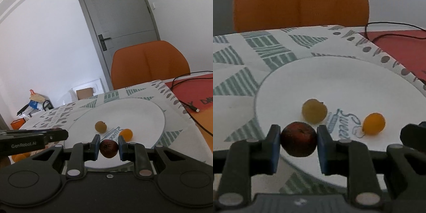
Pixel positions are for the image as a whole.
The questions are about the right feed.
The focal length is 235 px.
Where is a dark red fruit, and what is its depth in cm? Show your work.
Pixel: (298, 139)
Edge pixels: (298, 121), (298, 157)
Span in pixels = 157 - 121 = 36 px
Actual span: about 2.1 cm
Depth = focal length * actual span / span in pixels = 235 * 2.1 / 36 = 13.7 cm
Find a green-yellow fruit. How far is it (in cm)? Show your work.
Pixel: (314, 110)
Edge pixels: (302, 106), (325, 117)
Span in pixels = sqrt((325 - 302)^2 + (117 - 106)^2) = 25 px
Actual span: about 2.9 cm
Depth = focal length * actual span / span in pixels = 235 * 2.9 / 25 = 27.3 cm
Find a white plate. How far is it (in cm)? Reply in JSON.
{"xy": [333, 79], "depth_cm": 30.8}
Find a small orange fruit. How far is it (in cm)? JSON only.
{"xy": [374, 123], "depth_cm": 24.4}
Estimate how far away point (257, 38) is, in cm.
42.8
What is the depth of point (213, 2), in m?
1.46
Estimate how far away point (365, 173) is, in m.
0.07
